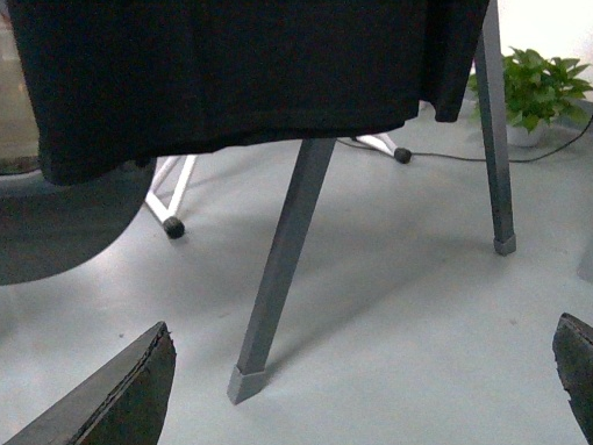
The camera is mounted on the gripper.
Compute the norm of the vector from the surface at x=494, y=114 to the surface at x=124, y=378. 881 mm
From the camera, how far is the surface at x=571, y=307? 911 mm
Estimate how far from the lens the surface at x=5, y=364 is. 843 mm
